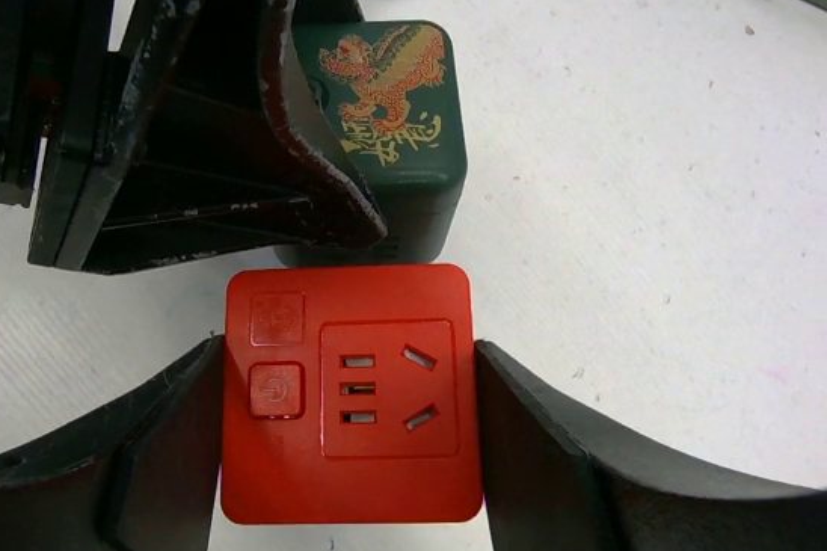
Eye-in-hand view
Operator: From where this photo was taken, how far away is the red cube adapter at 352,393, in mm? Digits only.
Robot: 135
